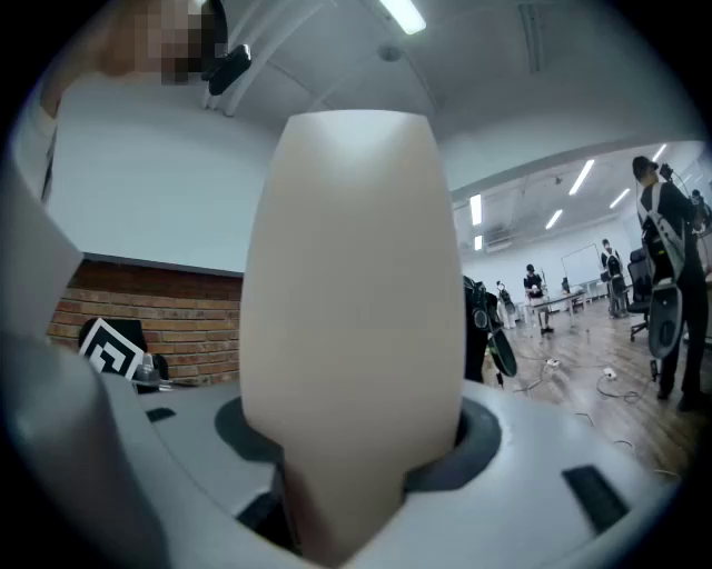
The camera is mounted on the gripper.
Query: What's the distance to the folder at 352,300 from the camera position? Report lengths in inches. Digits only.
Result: 2.2
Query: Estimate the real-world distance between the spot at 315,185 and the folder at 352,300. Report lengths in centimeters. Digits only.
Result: 5.1
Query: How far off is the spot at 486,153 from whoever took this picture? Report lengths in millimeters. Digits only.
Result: 1116
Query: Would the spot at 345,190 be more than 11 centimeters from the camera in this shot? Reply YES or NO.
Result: NO
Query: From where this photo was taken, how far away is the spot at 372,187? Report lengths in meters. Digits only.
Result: 0.063
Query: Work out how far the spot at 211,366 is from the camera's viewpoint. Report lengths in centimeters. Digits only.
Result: 67.5
